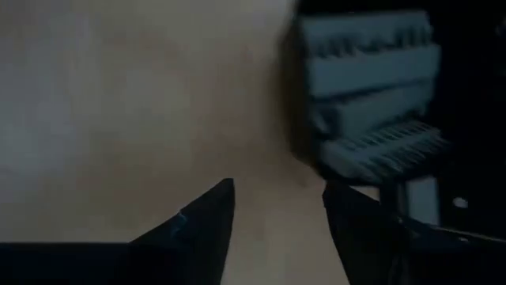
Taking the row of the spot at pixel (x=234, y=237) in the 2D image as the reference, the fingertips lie above it.
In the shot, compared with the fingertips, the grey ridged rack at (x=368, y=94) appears higher.
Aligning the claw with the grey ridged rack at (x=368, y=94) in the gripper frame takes 5 centimetres to the right and 3 centimetres up.
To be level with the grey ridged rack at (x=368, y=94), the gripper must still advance 4 centimetres.
